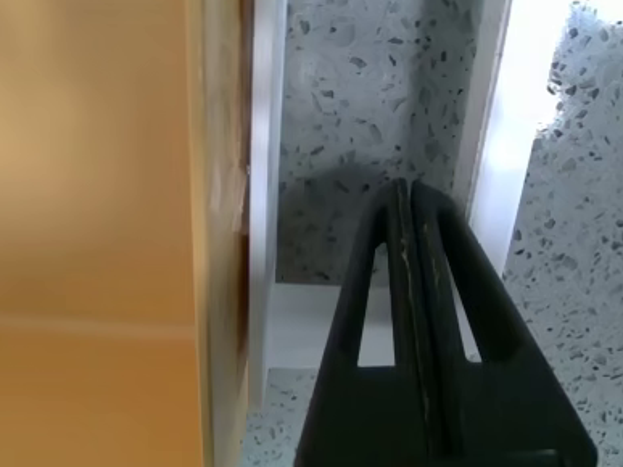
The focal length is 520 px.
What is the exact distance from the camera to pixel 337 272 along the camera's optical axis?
0.516ft

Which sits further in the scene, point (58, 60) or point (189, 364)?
point (189, 364)

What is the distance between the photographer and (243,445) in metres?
0.185

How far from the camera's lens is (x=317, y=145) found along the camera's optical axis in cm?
14.0

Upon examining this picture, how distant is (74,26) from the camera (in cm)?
13.9

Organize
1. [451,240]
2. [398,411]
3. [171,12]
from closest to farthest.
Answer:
[398,411]
[451,240]
[171,12]

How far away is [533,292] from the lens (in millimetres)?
153

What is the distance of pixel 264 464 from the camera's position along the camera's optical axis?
7.38 inches

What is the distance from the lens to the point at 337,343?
0.088 m

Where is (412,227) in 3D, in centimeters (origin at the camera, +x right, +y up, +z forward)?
(2.3, 0.1, 11.3)

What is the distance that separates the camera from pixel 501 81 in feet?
0.408

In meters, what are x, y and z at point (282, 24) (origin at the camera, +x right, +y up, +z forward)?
(-0.007, 0.051, 0.128)

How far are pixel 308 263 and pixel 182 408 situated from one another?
0.056 meters

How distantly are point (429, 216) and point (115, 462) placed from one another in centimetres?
10.9

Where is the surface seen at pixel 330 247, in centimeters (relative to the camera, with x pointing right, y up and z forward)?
(0.6, -0.4, 15.3)

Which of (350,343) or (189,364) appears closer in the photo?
(350,343)

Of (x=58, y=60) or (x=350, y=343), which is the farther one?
(x=58, y=60)

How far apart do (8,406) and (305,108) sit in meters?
0.122

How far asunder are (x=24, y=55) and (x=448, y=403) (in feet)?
0.451

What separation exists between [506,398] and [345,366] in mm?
25

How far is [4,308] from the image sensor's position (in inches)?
6.99

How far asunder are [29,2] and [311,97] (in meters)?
0.075

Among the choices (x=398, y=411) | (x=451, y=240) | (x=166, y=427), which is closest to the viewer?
(x=398, y=411)
